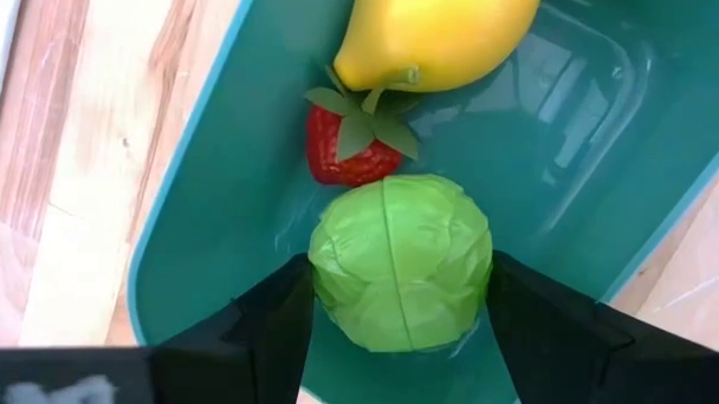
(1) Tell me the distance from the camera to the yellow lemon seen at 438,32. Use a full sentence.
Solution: Judging by eye, the yellow lemon seen at 438,32 is 0.087 m from the camera.
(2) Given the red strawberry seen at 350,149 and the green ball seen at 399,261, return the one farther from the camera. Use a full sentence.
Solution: Seen from the camera, of the red strawberry seen at 350,149 and the green ball seen at 399,261 the further one is the red strawberry.
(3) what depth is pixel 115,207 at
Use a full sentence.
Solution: In this image, the depth of pixel 115,207 is roughly 0.160 m.
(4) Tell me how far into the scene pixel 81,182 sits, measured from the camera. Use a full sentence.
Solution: Pixel 81,182 has a depth from the camera of 0.162 m.
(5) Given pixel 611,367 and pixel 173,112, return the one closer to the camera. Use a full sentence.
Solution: Of pixel 611,367 and pixel 173,112, the camera is closer to pixel 611,367.
